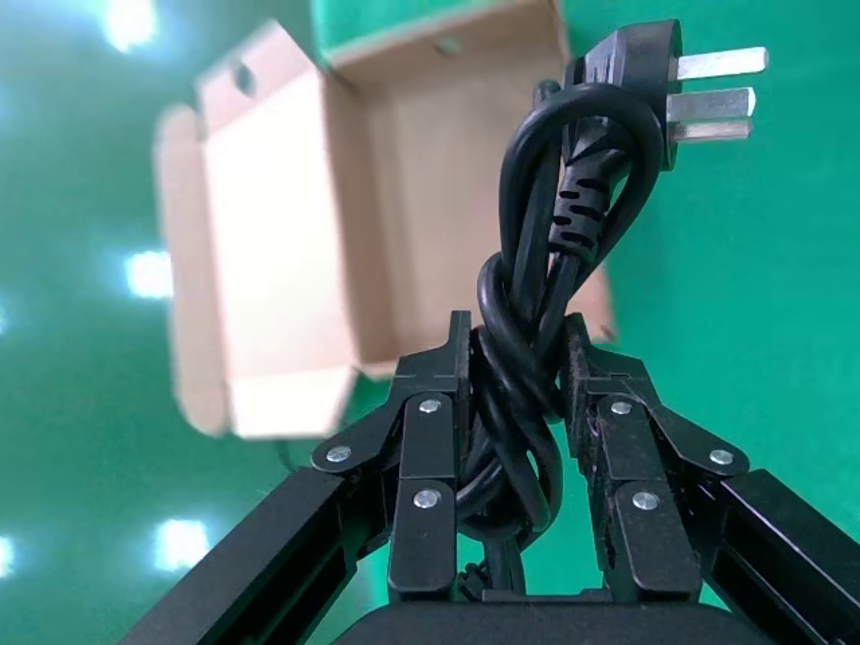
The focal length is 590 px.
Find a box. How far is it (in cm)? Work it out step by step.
Pixel: (329, 164)
Edge pixels: (354, 43), (383, 375)
Span in the image = √((383 − 354)² + (375 − 43)²) = 333 px
Physical span ≈ 25.7 cm
Distance = focal length × physical span / span in the image = 590 × 25.7 / 333 = 45.5 cm
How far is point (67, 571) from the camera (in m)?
0.580
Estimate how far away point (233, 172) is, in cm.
52.2
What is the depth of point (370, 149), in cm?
49.3
